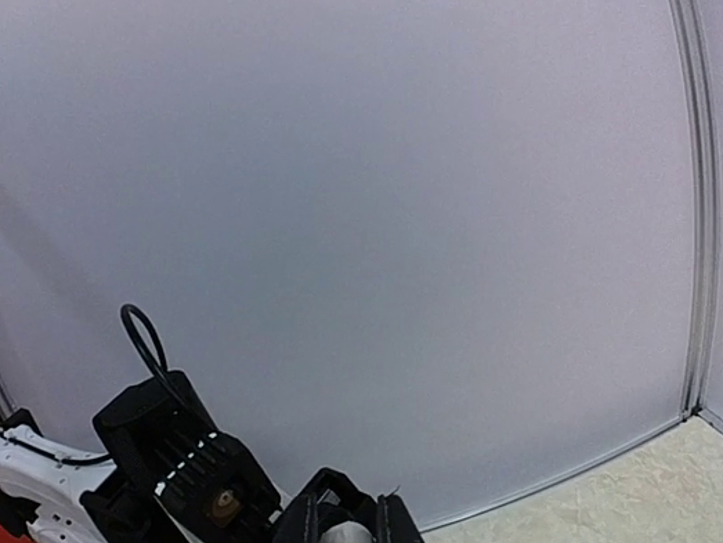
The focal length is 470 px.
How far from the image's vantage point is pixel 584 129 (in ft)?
1.71

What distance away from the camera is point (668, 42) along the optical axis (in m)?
0.51

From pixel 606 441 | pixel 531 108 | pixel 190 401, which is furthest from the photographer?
pixel 606 441

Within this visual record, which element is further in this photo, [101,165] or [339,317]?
[339,317]

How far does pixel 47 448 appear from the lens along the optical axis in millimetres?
326

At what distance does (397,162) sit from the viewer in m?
0.50

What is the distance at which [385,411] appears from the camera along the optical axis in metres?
0.58

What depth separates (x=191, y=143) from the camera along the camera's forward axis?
45.7 centimetres

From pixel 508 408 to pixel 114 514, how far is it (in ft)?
1.68

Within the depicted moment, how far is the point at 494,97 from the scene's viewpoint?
1.622 ft

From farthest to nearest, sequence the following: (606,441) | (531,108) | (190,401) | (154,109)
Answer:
(606,441) > (531,108) > (154,109) > (190,401)

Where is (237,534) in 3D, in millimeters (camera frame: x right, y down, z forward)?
(-46, 99, 155)

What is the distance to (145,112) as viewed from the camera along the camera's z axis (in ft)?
1.44

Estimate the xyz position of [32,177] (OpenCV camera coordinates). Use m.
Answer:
(-0.369, -0.107, 0.434)

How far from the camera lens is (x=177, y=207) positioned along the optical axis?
0.47 meters

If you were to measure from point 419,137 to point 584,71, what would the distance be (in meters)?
0.23

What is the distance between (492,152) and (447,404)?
1.046 feet

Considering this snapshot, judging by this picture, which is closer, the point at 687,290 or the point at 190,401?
the point at 190,401

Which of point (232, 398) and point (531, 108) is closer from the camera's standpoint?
point (531, 108)

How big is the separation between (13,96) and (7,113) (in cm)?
2.2

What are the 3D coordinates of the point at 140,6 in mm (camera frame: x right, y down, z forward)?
(-231, -282, 406)

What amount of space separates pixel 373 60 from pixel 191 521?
17.87 inches

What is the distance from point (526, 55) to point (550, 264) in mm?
256
